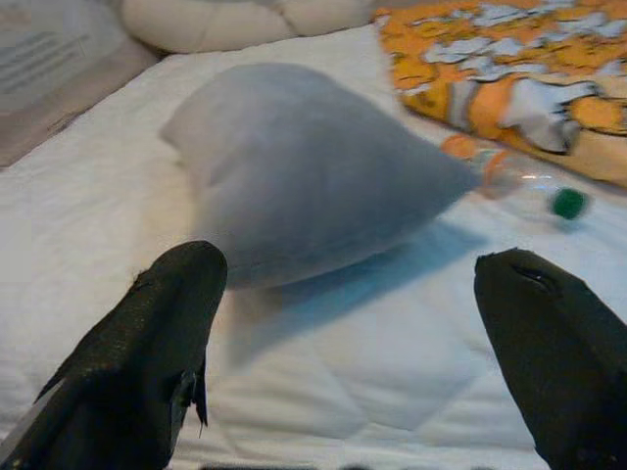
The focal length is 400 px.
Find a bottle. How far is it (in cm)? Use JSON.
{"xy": [534, 195], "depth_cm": 41.4}
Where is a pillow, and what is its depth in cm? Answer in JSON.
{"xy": [310, 181], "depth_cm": 30.3}
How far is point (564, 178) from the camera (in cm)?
45.6
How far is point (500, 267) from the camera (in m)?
0.091
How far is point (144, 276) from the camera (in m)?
0.080
